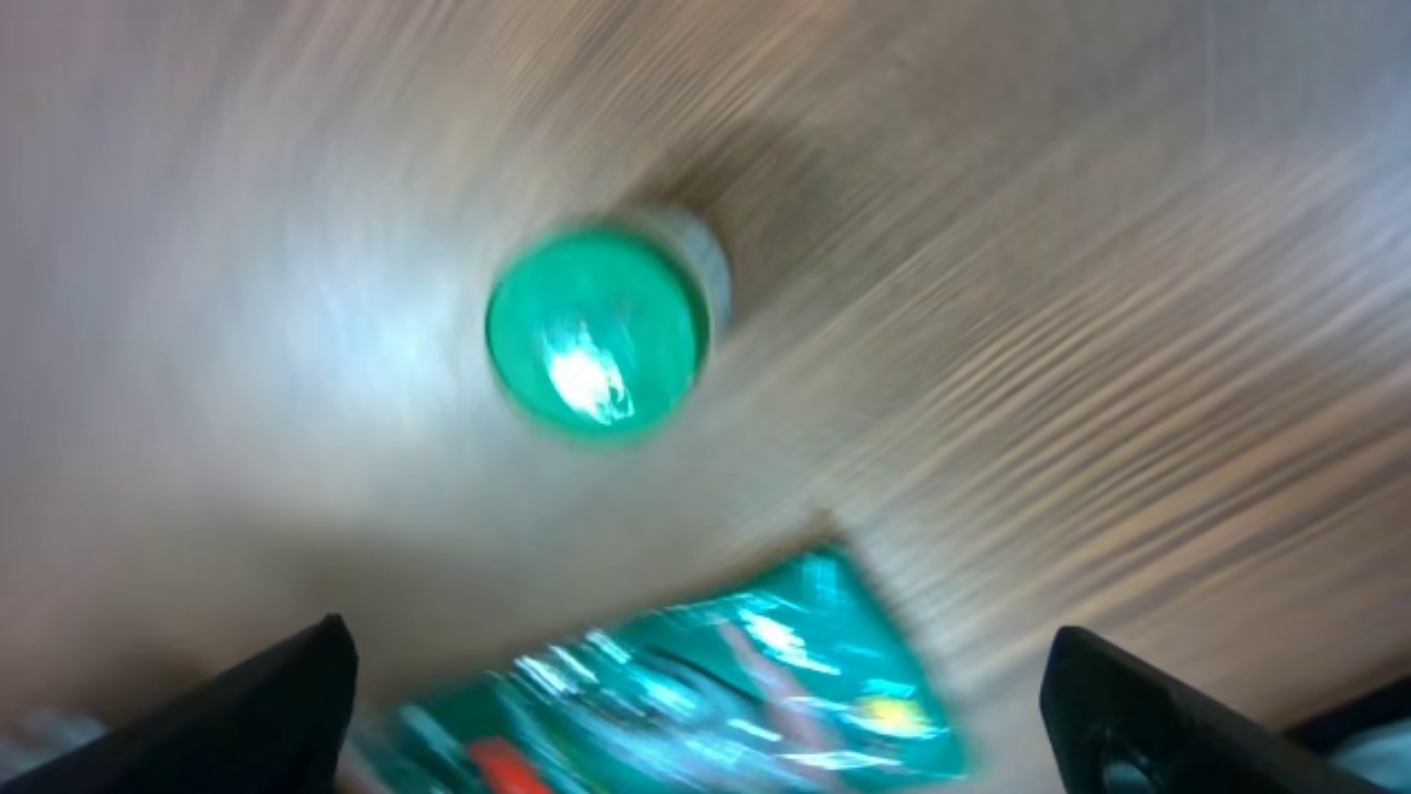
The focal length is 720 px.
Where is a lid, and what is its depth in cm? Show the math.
Location: (596, 318)
Endpoints: (520, 258), (671, 409)
Span in the image = √((671 − 520)² + (409 − 258)²) = 214 px
Actual span ≈ 6.3 cm
Depth = focal length × actual span / span in the image = 720 × 6.3 / 214 = 21.2 cm
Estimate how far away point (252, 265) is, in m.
0.320
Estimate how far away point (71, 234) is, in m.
0.330
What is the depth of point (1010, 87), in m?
0.246
